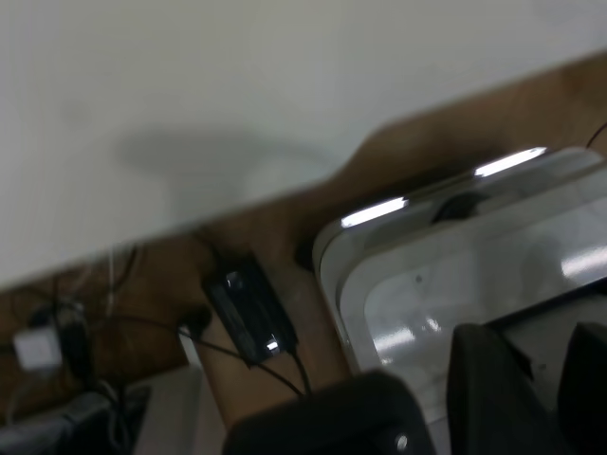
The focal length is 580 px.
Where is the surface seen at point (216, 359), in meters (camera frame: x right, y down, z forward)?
(-0.183, 0.246, 1.141)

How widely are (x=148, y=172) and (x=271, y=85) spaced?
0.356 ft

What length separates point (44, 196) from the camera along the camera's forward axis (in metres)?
0.414

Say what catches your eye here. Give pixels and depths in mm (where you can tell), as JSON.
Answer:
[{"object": "small black box", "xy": [249, 308]}, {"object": "brown wooden floor", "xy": [285, 242], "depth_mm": 1088}, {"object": "little white plug", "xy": [33, 350]}, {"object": "shiny grey metal plate", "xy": [455, 275]}]

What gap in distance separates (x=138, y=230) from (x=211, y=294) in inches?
24.92

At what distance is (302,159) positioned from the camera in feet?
1.418

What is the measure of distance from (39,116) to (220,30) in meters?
0.138

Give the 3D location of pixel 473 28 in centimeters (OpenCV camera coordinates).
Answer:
(12.0, -15.1, 42.9)

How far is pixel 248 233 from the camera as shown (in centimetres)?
107.7

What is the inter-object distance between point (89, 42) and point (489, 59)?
0.936 feet

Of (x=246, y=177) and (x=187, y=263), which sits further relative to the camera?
(x=187, y=263)

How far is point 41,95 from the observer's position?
401 millimetres

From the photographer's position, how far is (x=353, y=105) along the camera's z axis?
0.429m

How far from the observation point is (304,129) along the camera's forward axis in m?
0.428

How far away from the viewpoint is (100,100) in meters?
0.406

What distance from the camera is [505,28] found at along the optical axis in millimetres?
432

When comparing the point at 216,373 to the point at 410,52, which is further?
the point at 216,373

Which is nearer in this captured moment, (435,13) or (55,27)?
(55,27)
